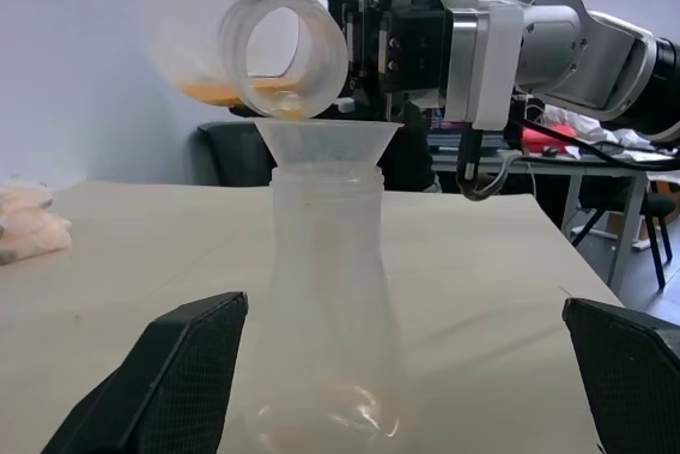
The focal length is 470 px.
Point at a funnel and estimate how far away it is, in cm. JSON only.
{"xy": [295, 141], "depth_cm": 17.7}
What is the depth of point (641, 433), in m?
0.073
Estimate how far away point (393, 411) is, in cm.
25.3
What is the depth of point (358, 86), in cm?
20.9
